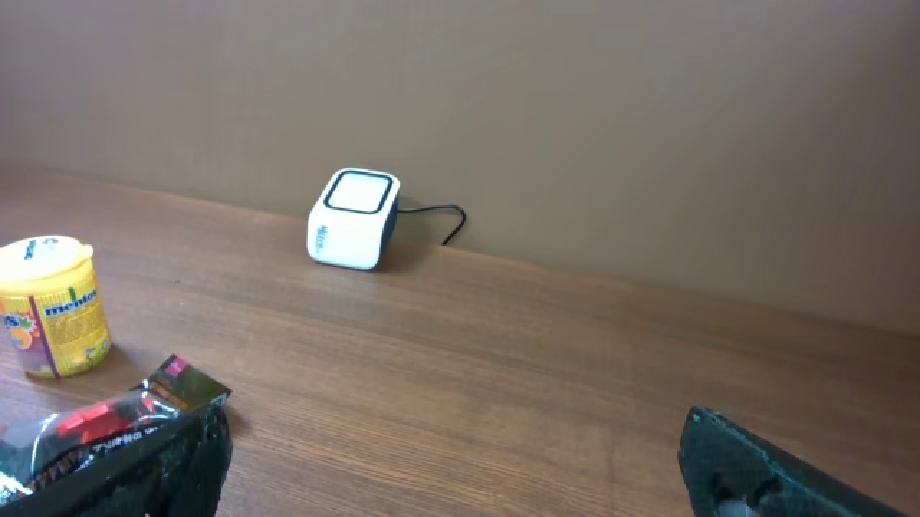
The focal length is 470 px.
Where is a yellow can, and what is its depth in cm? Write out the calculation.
Location: (55, 322)
Edge pixels: (36, 237), (63, 375)
Size in pixels = √((63 − 36)² + (375 − 237)²) = 141 px
True size ≈ 10.2 cm
Depth = focal length × true size ÷ size in pixels = 470 × 10.2 ÷ 141 = 34.0 cm
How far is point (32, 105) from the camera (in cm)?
70.9
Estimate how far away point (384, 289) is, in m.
0.52
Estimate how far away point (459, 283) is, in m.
0.55
